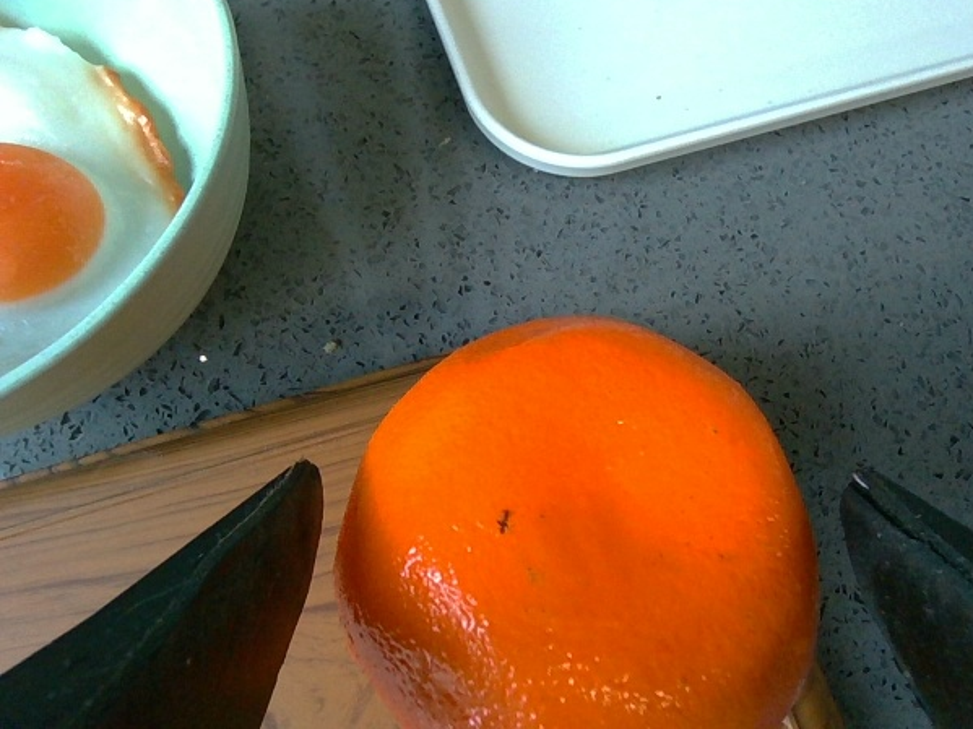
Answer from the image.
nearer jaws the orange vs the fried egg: The orange
